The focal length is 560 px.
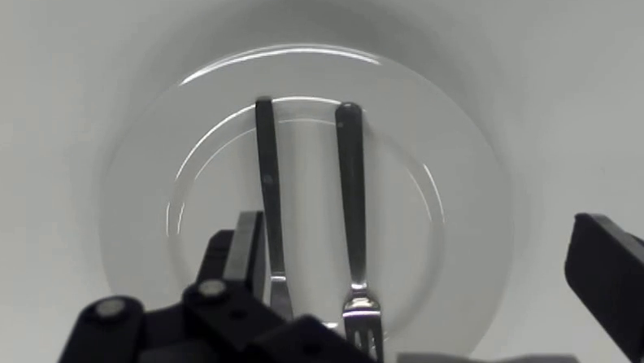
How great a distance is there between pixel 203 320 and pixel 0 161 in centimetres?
31.6

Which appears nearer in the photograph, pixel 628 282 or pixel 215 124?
pixel 628 282

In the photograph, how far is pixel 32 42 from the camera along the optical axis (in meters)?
0.336

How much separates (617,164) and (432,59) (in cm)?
13.4

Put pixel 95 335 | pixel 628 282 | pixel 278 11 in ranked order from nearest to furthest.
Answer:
pixel 95 335, pixel 628 282, pixel 278 11

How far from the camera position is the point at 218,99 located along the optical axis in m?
0.333

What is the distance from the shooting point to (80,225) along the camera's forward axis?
0.368 metres

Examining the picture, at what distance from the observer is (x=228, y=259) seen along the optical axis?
130 mm

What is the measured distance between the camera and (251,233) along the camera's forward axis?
0.473 ft

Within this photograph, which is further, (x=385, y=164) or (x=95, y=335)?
(x=385, y=164)

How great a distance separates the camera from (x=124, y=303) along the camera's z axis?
0.109 metres

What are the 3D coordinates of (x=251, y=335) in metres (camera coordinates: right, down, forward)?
(-0.013, 0.028, 0.101)

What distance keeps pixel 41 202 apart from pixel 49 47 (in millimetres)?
102

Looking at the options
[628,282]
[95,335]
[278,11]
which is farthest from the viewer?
[278,11]

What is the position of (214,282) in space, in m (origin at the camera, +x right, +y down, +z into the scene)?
(-0.023, 0.021, 0.117)

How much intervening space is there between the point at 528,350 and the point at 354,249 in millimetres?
145

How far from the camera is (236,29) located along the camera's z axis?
0.333 meters

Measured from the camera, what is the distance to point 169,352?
0.106 metres

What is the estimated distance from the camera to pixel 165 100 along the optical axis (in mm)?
331

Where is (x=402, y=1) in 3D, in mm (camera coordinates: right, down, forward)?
(47, -107, 327)

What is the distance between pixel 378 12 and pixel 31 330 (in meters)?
0.322

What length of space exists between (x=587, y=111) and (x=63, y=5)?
12.81 inches
